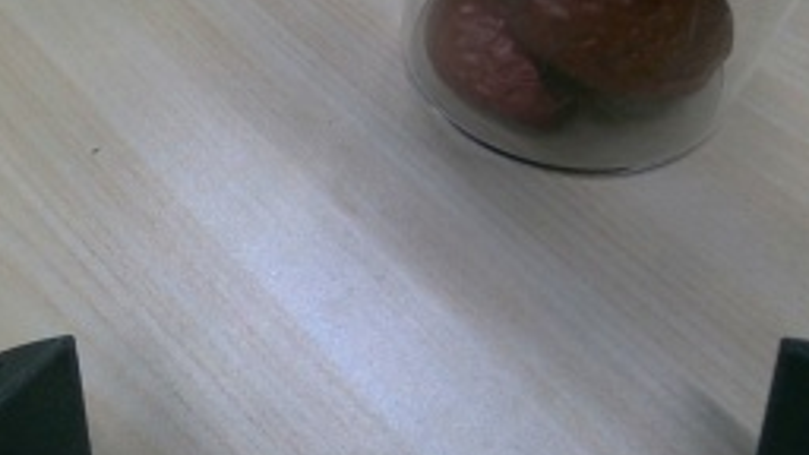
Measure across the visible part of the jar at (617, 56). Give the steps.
Actual span ≈ 5.8 cm
Opposite edges: (409, 56), (756, 56)
Span in the image = 756 - 409 = 347 px
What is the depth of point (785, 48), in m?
0.135
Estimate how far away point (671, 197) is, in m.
0.119
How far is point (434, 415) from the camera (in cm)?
10.1
